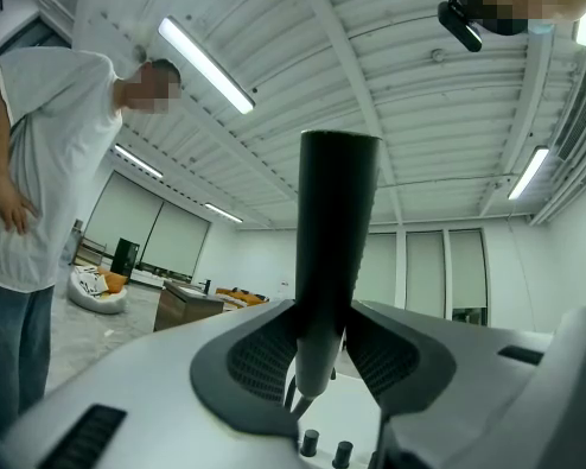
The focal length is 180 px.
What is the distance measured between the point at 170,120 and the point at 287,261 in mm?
4090

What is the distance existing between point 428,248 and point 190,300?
13.695 ft

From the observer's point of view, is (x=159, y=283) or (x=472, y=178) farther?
(x=159, y=283)

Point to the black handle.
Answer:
(335, 255)

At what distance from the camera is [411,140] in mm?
1726

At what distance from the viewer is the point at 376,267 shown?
371.6 cm

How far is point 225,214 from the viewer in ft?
15.99

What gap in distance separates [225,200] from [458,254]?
5.51 m

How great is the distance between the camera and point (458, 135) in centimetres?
138.2

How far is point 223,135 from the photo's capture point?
2.25 meters

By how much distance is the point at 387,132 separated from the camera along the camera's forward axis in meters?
1.73

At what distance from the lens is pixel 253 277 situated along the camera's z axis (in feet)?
17.97

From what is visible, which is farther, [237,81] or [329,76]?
[237,81]

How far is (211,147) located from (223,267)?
4223 millimetres

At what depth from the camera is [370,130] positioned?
161.5 cm

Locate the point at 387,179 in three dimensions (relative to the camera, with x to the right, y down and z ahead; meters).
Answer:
(1.381, -0.795, 2.323)

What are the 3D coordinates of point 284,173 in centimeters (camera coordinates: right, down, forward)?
(-17.6, -107.7, 310.1)
